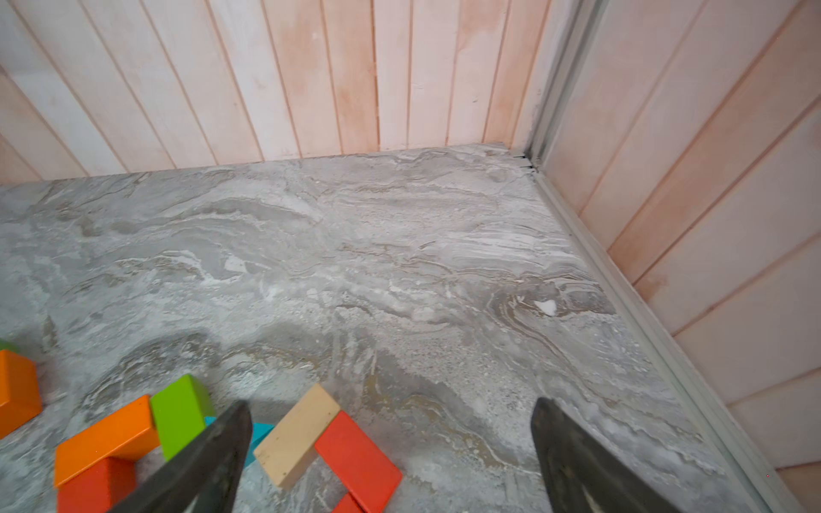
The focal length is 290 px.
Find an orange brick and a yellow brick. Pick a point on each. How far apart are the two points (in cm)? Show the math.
Orange brick: pixel (124, 437), depth ≈ 21.1 cm
Yellow brick: pixel (286, 453), depth ≈ 20.4 cm
Difference in the image plane ≈ 12.3 cm
Depth difference = 21.1 - 20.4 = 0.7 cm
Distance = sqrt(difference in the image plane^2 + depth difference^2) = sqrt(12.3^2 + 0.7^2) = 12.3 cm
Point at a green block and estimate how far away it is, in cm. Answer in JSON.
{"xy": [181, 405], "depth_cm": 22.4}
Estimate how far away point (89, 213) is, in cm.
42.4
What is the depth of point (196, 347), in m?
0.29
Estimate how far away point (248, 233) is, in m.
0.39
